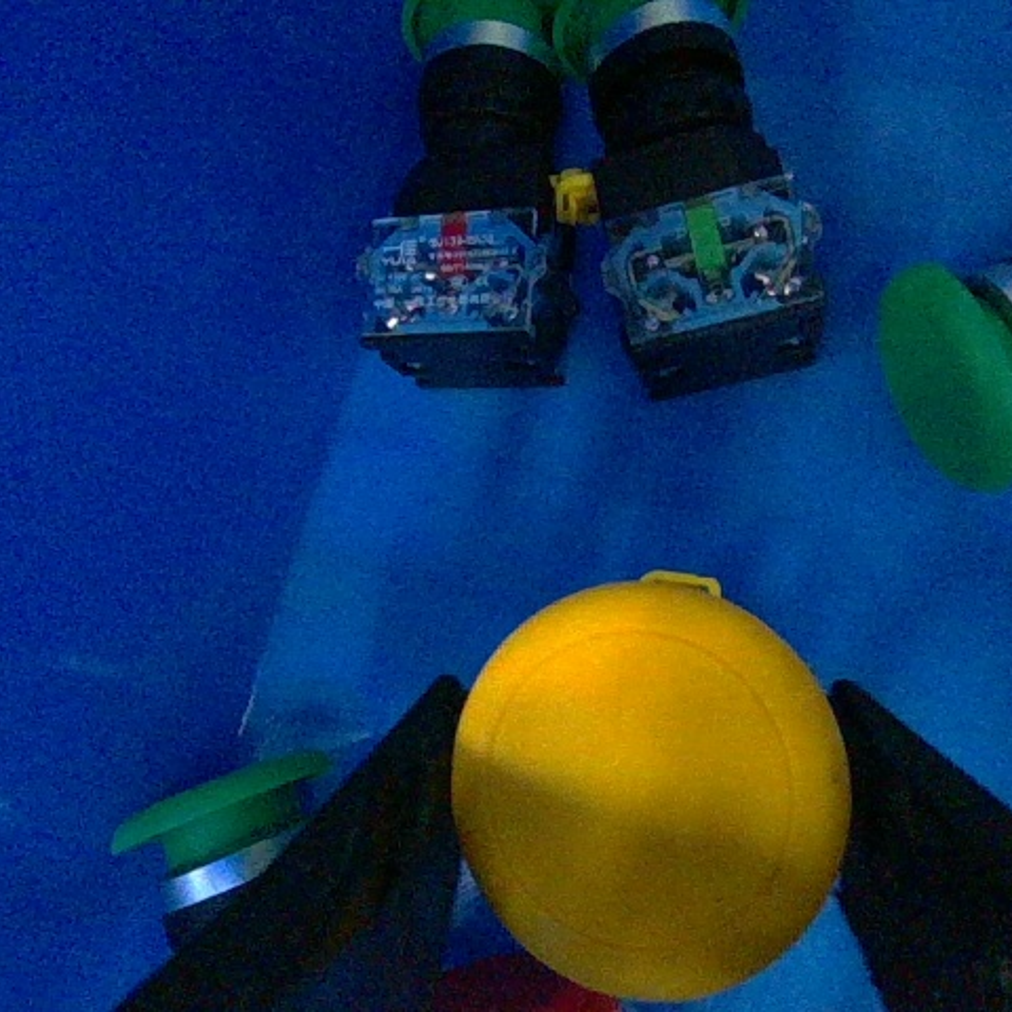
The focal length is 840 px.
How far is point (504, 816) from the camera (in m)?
0.081
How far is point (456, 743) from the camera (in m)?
0.087
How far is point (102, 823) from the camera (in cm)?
14.2
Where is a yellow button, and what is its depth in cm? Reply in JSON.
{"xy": [650, 781], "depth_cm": 7.8}
